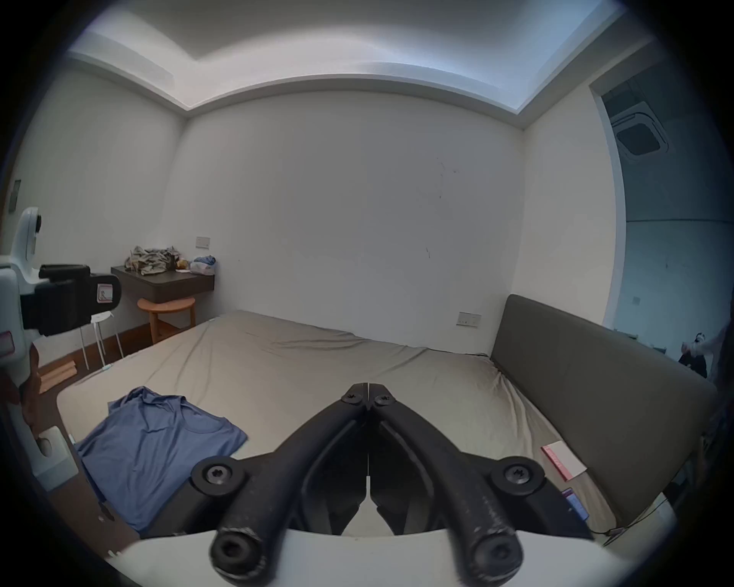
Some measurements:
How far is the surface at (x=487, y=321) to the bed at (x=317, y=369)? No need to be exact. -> 1.2 m
